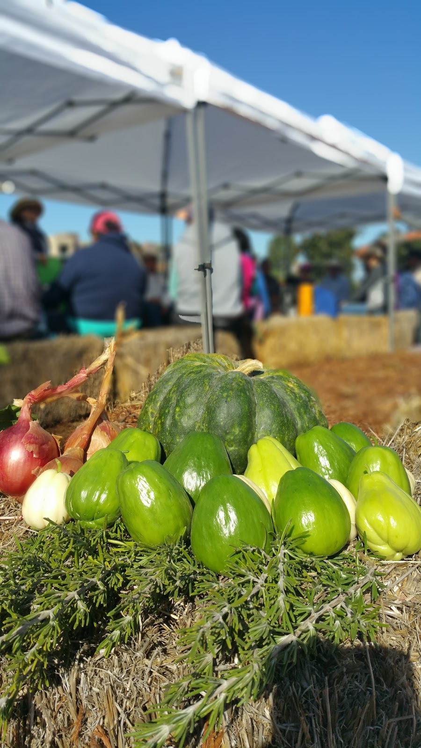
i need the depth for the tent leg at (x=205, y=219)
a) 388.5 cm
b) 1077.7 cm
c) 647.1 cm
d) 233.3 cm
a
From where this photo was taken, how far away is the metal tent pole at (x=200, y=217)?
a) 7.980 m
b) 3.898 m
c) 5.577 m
b
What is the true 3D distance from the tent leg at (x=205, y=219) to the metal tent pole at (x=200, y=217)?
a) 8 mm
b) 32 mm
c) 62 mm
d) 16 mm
b
